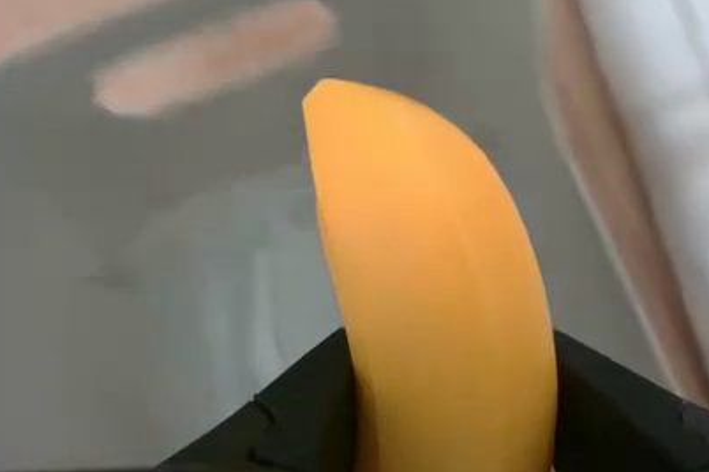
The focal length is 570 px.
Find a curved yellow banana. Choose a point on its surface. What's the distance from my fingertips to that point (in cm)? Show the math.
Where the fingertips would meet: pixel (458, 360), depth ≈ 11.0 cm
Curved yellow banana: pixel (425, 240), depth ≈ 7.9 cm
Ahead = object depth - fingertip depth = 7.9 - 11.0 = -3.1 cm
Right of the fingertips ≈ -0.7 cm
Down from the fingertips ≈ -2.2 cm
Distance = sqrt(ahead^2 + right^2 + down^2) = sqrt((-3.1)^2 + (-0.7)^2 + (-2.2)^2) = 3.9 cm
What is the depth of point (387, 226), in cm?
8.1
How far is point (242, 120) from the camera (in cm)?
19.1
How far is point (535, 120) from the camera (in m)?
0.183
